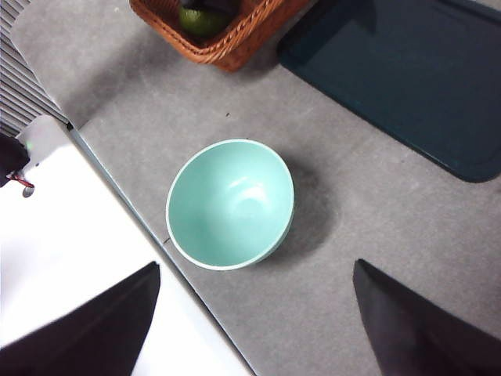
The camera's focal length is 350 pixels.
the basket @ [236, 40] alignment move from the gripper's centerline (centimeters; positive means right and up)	[-2, 8]
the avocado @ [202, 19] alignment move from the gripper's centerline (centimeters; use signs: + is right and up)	[-7, 11]
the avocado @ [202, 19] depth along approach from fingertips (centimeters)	37
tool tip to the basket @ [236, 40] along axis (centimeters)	29
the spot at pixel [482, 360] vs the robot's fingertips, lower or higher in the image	lower
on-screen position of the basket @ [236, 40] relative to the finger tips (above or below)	above
